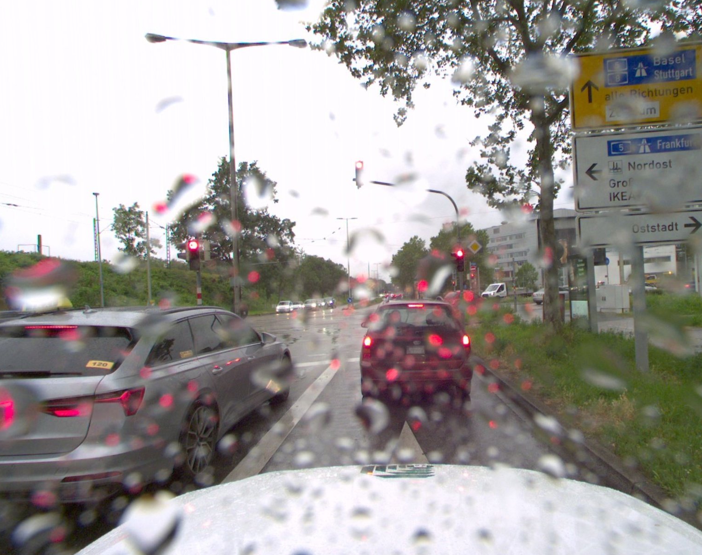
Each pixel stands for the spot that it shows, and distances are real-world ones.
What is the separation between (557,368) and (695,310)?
14.5m

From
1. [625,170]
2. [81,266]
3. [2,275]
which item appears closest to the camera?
[625,170]

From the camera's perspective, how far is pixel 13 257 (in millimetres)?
38535

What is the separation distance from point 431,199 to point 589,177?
10.2 metres

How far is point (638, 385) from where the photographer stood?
584cm

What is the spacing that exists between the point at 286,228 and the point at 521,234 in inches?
2497

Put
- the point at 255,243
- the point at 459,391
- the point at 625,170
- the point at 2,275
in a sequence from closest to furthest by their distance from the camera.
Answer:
the point at 459,391 < the point at 625,170 < the point at 2,275 < the point at 255,243

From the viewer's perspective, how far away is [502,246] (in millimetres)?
7070

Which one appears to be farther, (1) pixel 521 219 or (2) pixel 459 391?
(1) pixel 521 219

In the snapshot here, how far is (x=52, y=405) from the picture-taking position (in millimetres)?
3031

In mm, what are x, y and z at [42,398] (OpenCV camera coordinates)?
(-1931, 762, 3010)

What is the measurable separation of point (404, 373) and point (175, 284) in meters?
58.3

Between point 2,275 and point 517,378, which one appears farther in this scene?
point 2,275

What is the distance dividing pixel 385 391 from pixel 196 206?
2436 inches

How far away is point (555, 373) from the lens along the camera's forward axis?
6.69m

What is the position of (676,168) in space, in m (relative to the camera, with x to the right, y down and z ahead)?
(4.83, -1.59, 6.26)

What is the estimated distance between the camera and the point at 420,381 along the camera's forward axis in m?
6.05

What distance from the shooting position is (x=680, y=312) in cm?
1694

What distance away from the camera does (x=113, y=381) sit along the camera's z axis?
125 inches

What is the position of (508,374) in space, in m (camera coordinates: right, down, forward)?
(2.75, 1.65, 7.47)

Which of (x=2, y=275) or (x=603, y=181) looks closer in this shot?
(x=603, y=181)

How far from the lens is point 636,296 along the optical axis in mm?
22888

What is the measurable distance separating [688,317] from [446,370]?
12.9 metres
